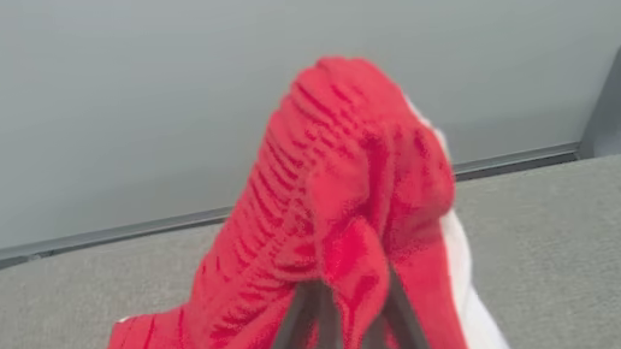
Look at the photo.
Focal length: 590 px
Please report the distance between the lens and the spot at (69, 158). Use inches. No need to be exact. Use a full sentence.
The range from the camera to the spot at (69, 158) is 21 in.
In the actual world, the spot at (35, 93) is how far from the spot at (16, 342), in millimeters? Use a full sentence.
The Euclidean distance from the spot at (35, 93) to the spot at (16, 342) measures 222 mm.
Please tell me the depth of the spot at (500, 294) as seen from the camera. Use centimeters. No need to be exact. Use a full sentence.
From the viewpoint of this photo, the spot at (500, 294) is 30 cm away.
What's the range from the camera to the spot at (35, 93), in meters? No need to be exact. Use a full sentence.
Relative to the camera, the spot at (35, 93) sits at a depth of 0.48 m.
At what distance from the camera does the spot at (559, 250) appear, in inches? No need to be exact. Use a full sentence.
Seen from the camera, the spot at (559, 250) lies at a depth of 12 in.
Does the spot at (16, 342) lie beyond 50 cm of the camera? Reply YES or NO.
NO
